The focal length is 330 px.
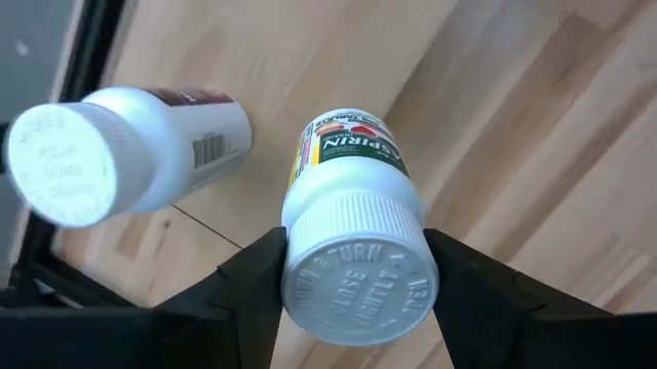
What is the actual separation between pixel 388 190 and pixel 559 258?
27.5 cm

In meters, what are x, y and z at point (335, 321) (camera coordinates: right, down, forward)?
(0.001, 0.040, 0.099)

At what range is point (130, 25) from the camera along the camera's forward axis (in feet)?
0.963

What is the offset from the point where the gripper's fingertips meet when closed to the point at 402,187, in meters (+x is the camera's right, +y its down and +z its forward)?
(0.015, -0.019, 0.008)

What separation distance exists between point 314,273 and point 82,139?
11.7cm

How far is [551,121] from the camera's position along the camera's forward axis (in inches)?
10.65

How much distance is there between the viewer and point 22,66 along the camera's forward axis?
0.327 metres

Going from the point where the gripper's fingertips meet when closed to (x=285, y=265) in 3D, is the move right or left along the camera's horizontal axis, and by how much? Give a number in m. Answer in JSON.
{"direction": "left", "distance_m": 0.022}

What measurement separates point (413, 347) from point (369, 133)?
30.1 centimetres

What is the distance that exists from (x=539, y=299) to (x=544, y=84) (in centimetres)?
26.3

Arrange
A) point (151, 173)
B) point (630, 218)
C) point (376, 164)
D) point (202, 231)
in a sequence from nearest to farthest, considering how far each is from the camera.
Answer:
point (376, 164)
point (151, 173)
point (630, 218)
point (202, 231)

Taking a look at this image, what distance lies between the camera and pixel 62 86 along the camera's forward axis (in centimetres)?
31.9

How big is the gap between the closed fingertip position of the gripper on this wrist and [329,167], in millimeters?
30

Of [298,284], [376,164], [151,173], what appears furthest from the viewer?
[151,173]

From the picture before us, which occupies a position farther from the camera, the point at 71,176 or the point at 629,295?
the point at 629,295

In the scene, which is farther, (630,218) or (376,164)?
(630,218)

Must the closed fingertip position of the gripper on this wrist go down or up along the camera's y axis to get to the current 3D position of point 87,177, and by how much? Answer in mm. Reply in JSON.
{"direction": "up", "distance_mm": 23}

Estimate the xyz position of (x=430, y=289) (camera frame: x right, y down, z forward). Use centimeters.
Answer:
(2.8, 2.9, 9.3)

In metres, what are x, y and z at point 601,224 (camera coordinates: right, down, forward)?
(0.236, 0.033, 0.286)

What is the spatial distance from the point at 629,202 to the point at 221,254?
1.267 ft

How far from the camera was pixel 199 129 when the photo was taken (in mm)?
209

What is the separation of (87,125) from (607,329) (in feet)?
0.565

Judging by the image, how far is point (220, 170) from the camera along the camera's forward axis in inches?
9.86

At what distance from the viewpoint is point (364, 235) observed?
0.284 ft

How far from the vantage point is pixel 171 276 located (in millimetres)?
381

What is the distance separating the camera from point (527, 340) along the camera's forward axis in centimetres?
5.8

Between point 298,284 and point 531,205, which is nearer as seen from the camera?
point 298,284
